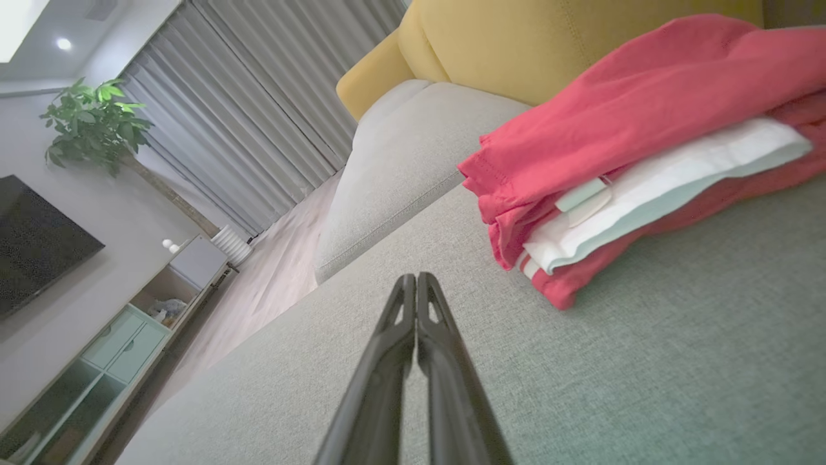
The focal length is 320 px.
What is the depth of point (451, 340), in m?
0.075
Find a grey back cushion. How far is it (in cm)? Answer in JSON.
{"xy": [411, 146], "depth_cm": 71.5}
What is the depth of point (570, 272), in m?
0.166
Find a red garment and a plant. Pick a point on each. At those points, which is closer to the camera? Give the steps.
Red garment: pixel (704, 73), depth ≈ 15.9 cm
Plant: pixel (101, 130), depth ≈ 244.5 cm
Compare the depths: 15.9 < 244.5
Closer to the camera: red garment
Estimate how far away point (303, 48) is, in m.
3.054
